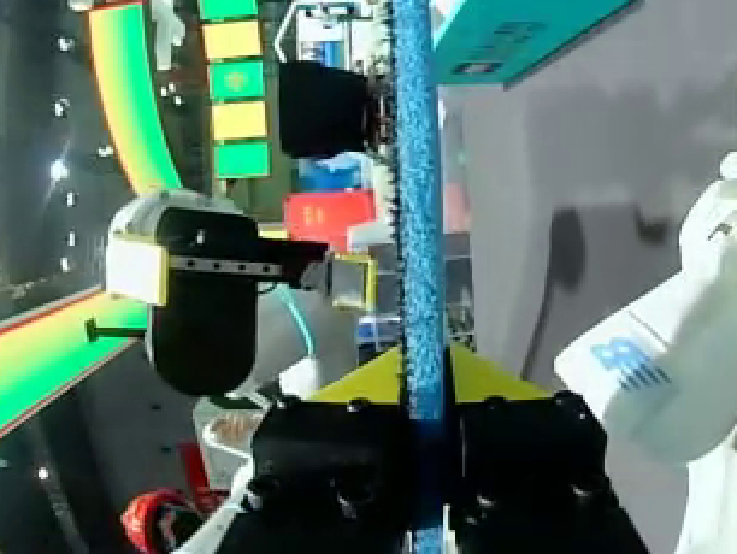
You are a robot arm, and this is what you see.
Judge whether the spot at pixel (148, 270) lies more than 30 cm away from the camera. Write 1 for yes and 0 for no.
0
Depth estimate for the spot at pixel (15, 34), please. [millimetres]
About 4745 mm from the camera.
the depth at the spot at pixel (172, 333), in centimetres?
The spot at pixel (172, 333) sits about 27.3 cm away.
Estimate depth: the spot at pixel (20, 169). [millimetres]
About 5339 mm.
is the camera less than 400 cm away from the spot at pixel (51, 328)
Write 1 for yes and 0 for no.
0
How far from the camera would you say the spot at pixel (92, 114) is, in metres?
It's 6.433 m away.
